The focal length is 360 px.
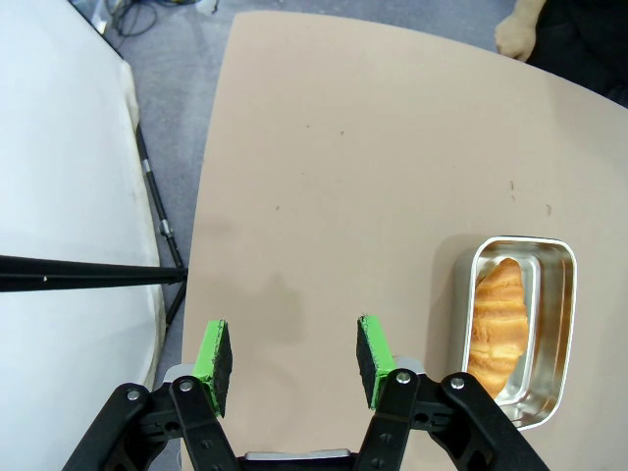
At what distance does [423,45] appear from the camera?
34.2cm

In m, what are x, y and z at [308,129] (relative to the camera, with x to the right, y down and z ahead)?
(0.002, -0.110, 0.333)

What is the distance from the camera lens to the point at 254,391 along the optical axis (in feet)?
1.034

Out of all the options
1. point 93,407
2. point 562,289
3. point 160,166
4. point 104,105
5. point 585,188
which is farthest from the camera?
point 160,166

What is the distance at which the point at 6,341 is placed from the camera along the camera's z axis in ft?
1.474

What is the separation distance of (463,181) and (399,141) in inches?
3.01

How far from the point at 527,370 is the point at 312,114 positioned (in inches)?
13.81

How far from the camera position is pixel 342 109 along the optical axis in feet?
1.098

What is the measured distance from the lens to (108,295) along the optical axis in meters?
0.830

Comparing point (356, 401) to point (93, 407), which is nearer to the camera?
point (356, 401)

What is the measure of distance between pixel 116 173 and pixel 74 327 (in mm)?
537

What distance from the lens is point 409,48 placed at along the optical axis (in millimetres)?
341

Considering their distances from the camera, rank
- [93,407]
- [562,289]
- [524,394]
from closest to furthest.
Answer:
[562,289] < [524,394] < [93,407]

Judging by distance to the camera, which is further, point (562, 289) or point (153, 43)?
point (153, 43)

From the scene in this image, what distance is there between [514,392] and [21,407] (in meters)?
0.754

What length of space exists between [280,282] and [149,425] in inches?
9.22

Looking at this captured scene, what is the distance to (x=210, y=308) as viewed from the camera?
320 mm

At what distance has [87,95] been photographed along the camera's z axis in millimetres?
898

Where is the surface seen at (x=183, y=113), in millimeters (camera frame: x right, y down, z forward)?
(-466, -488, 1225)

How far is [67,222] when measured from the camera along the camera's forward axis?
704mm

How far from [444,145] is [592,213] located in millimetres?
218

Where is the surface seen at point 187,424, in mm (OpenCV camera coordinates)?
(-31, 47, 81)

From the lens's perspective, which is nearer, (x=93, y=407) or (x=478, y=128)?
(x=478, y=128)
